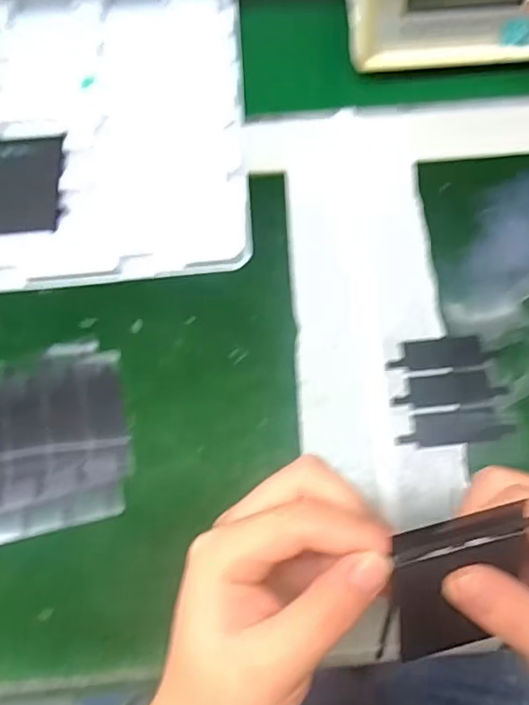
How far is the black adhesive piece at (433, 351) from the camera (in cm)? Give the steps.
Edge pixels: (388, 362), (493, 355)
True span ≈ 6.4 cm
Span in the image = √((493 - 388)² + (362 - 355)²) = 105 px
Focal length ≈ 560 px
Distance = focal length × true span / span in the image = 560 × 6.4 / 105 = 34.1 cm
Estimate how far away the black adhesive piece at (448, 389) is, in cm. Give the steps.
Edge pixels: (394, 398), (503, 390)
True span ≈ 6.5 cm
Span in the image = √((503 - 394)² + (398 - 390)²) = 109 px
Distance = focal length × true span / span in the image = 560 × 6.5 / 109 = 33.4 cm
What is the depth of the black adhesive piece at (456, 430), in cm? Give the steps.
Edge pixels: (397, 438), (515, 425)
True span ≈ 6.9 cm
Span in the image = √((515 - 397)² + (438 - 425)²) = 119 px
Distance = focal length × true span / span in the image = 560 × 6.9 / 119 = 32.5 cm
